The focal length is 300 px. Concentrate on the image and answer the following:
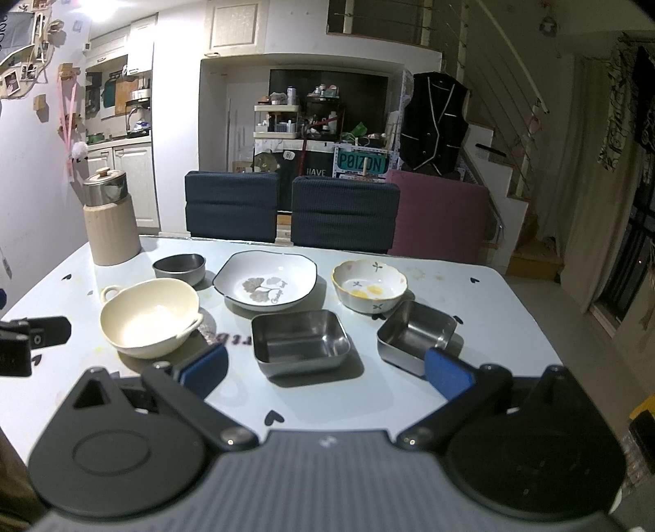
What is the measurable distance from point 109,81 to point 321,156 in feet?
8.430

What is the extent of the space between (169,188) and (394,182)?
1795 millimetres

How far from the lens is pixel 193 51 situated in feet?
5.339

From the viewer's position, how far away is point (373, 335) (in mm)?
529

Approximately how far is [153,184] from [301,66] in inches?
63.44

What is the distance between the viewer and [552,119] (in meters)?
1.850

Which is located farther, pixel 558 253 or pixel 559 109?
pixel 558 253

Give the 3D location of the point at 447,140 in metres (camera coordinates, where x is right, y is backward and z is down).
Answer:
(0.843, -1.886, -0.976)

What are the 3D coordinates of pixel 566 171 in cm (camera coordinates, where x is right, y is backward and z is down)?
(229.7, -213.5, -102.4)

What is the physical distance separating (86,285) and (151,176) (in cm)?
209.3

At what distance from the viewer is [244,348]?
1.560ft

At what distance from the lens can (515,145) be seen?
1.900 meters

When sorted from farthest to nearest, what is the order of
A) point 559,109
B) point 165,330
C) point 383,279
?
1. point 559,109
2. point 383,279
3. point 165,330

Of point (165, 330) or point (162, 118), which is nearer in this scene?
point (165, 330)

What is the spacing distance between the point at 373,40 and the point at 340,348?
207.1 centimetres

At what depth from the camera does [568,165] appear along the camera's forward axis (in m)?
2.100

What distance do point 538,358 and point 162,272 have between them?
30.61 inches

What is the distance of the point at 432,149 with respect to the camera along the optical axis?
193.1cm

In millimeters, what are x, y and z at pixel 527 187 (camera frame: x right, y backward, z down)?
(1693, -2105, -767)

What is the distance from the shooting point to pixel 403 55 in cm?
162.8

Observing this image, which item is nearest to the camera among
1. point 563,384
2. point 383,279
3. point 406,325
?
point 563,384

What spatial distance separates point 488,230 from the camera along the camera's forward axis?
229.9 cm

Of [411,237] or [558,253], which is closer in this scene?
[411,237]
